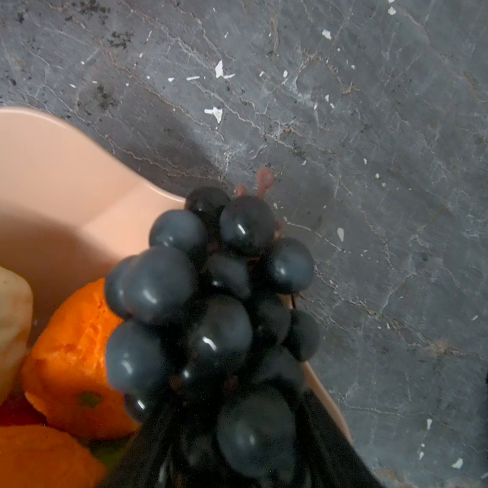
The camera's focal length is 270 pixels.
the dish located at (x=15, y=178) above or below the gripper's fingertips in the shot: above
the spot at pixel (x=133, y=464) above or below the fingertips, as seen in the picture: below
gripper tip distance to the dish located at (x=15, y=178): 0.12 m
